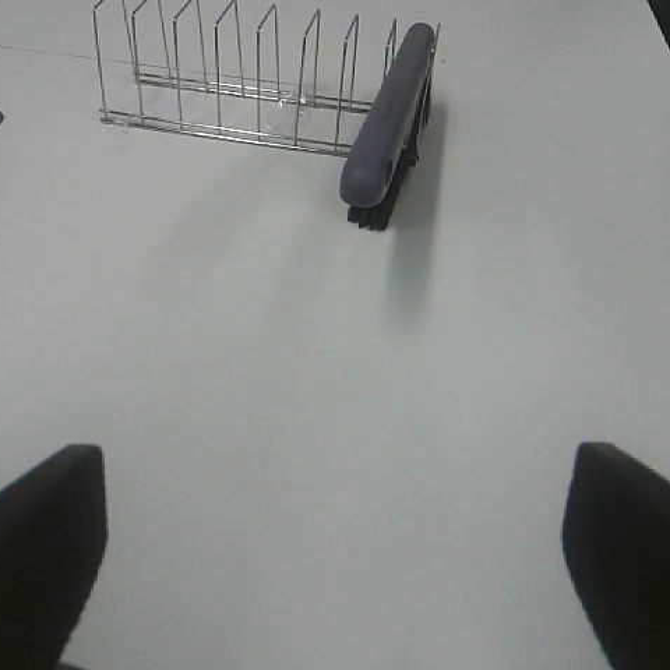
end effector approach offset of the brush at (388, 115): 16.0 in.
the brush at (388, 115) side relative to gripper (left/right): Right.
